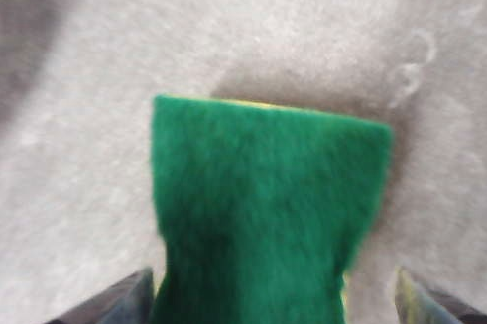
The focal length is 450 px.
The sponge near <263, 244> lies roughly 1.7 cm from the fingertips.
